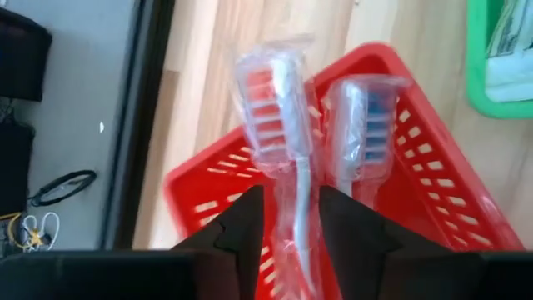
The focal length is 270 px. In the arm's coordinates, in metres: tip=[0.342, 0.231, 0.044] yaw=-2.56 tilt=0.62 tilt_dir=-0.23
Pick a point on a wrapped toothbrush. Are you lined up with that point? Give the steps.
Wrapped toothbrush: at (279, 125)
Spot straight below the gripper: (293, 199)
Error right in the picture ≈ 0.003 m
Error up in the picture ≈ 0.027 m
Picture right, in the arm's axes = (cos(yaw), sin(yaw)) = (cos(-2.56), sin(-2.56)) = (-0.836, -0.549)
Picture up, in the arm's axes = (-sin(yaw), cos(yaw)) = (0.549, -0.836)
Move = error right × picture right + error up × picture up = 0.003 × (-0.836, -0.549) + 0.027 × (0.549, -0.836) = (0.012, -0.024) m
New position = tip + move = (0.342, 0.231) + (0.012, -0.024) = (0.354, 0.207) m
Distance to move = √(0.012² + (-0.024)²) = 0.027 m
Lined up (within 0.02 m)? 0.027 ≥ 0.02, so no
